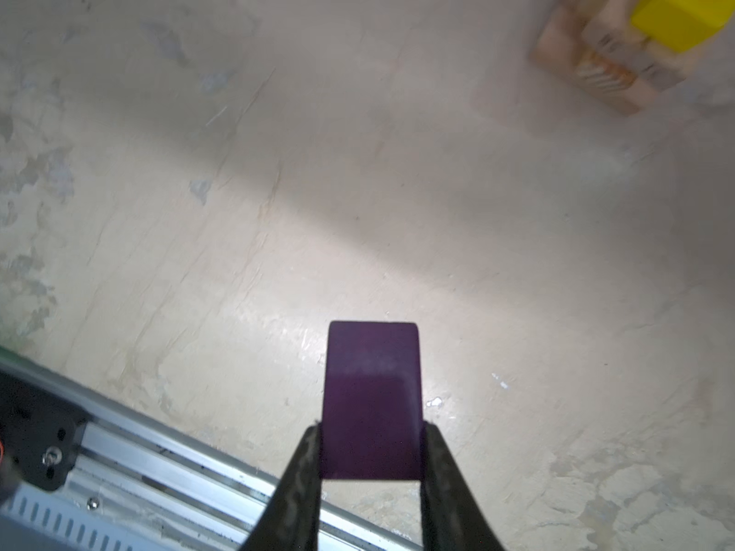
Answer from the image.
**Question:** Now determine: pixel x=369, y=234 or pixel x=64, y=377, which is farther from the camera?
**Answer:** pixel x=64, y=377

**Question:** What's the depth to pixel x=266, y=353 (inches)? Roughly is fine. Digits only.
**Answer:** 9

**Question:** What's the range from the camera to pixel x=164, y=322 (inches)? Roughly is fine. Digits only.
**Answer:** 10

